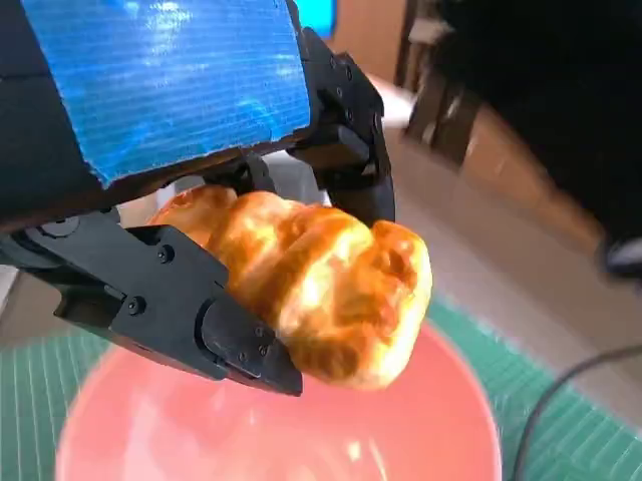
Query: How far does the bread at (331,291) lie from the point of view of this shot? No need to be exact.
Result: About 115 mm.
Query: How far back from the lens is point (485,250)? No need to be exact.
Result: About 1936 mm.
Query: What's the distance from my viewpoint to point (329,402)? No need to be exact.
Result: About 264 mm.
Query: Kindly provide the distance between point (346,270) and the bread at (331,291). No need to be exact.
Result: About 8 mm.
